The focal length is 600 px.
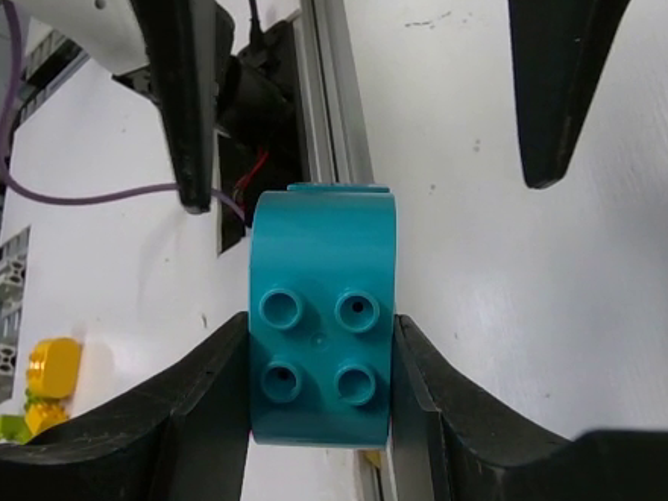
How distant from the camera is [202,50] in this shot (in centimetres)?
11.9

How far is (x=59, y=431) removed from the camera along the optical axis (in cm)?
7.7

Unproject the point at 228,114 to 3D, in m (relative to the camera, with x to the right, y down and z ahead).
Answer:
(-0.084, -0.109, 0.478)

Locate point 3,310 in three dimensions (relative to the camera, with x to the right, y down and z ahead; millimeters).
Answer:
(-435, 79, 788)

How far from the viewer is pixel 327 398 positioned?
130 mm

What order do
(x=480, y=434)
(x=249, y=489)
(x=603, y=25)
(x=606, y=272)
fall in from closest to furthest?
(x=480, y=434) → (x=603, y=25) → (x=606, y=272) → (x=249, y=489)

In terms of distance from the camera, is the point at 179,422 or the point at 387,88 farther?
the point at 387,88

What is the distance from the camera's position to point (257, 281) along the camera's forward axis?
0.130m

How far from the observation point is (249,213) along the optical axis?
518 mm

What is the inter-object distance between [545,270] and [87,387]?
488 mm

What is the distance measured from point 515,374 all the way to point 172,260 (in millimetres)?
366

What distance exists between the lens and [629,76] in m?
0.339

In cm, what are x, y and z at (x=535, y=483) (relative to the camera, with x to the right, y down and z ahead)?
(1.5, 1.7, 4.3)

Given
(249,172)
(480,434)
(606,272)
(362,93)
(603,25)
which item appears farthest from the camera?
(249,172)

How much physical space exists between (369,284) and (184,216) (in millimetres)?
492

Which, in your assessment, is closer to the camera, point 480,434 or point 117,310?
point 480,434

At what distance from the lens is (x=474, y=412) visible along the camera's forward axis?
0.085 metres

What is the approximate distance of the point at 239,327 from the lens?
0.130m

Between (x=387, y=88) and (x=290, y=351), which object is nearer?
(x=290, y=351)

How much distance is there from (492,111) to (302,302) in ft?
1.006

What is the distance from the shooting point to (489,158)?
15.19 inches

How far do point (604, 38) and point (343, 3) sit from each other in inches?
17.54

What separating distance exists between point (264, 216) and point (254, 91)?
37.0cm
